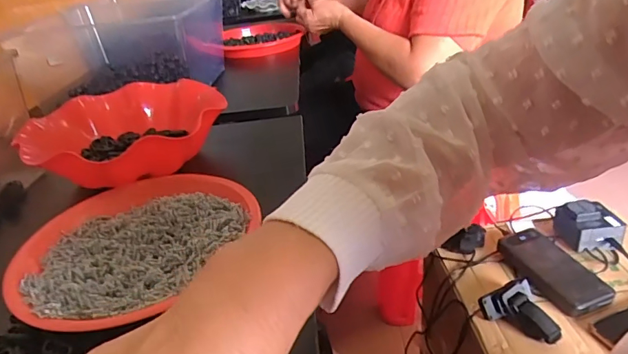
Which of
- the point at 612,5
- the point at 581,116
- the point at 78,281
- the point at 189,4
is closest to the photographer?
the point at 612,5

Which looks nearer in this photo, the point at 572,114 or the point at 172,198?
the point at 572,114

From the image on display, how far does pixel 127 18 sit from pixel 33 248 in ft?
2.775

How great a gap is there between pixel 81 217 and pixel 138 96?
0.257 m

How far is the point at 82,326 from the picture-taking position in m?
0.276

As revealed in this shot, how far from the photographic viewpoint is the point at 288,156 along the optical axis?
61.6 centimetres

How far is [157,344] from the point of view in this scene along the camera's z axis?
0.182 m

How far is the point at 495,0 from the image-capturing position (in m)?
0.798

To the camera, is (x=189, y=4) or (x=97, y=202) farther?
(x=189, y=4)

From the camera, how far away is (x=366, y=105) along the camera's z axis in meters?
1.015

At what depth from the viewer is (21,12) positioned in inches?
34.90

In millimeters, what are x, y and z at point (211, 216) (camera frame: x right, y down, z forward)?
(-88, 34, 373)

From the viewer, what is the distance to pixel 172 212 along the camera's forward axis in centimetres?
38.5

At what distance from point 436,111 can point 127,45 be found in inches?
36.15

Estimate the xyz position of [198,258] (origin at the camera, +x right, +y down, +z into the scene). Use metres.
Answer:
(-0.089, 0.063, 0.337)

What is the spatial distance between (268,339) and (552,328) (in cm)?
50.0

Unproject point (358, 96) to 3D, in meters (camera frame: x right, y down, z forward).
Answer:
(0.102, -0.185, 1.009)

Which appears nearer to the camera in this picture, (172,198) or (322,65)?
(172,198)

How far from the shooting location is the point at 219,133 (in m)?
0.587

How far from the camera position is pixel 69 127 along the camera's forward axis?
0.547 meters

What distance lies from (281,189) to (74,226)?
0.924ft

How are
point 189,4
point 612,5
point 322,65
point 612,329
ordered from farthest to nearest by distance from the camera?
1. point 322,65
2. point 189,4
3. point 612,329
4. point 612,5

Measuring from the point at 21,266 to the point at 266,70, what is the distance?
2.472 ft
